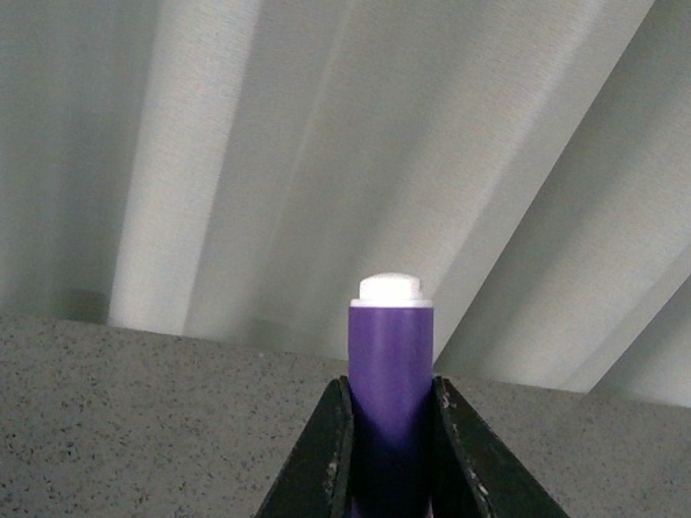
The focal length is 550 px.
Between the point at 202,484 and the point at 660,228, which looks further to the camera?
the point at 660,228

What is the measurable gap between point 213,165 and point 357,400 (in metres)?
0.219

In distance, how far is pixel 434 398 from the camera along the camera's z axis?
90mm

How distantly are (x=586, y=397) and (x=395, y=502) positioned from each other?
445mm

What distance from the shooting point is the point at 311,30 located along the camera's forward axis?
0.268 m

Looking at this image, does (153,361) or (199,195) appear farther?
(153,361)

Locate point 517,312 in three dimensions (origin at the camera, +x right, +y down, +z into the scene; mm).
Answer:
(136, 43, 432)

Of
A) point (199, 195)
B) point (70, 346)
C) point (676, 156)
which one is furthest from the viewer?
point (676, 156)

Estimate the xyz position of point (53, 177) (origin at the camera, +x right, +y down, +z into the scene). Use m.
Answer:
(-0.165, -0.046, 0.306)

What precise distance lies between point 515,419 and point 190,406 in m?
0.245

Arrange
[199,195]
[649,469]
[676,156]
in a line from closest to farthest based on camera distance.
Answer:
[199,195] → [676,156] → [649,469]

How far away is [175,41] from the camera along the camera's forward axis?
0.844 ft

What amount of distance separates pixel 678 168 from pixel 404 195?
176mm

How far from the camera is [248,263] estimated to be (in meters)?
0.345

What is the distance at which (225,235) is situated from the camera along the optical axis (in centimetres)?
31.8

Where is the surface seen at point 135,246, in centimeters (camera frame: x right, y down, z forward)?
(-12.3, -0.8, 31.7)

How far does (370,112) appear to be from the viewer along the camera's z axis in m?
0.331

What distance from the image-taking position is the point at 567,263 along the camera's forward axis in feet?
1.322

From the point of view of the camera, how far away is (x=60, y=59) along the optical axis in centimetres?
27.7

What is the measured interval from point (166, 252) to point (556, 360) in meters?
0.317

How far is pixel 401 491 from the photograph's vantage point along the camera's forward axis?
0.281ft

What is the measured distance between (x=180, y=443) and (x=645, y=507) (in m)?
0.325

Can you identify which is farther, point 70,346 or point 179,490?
point 70,346
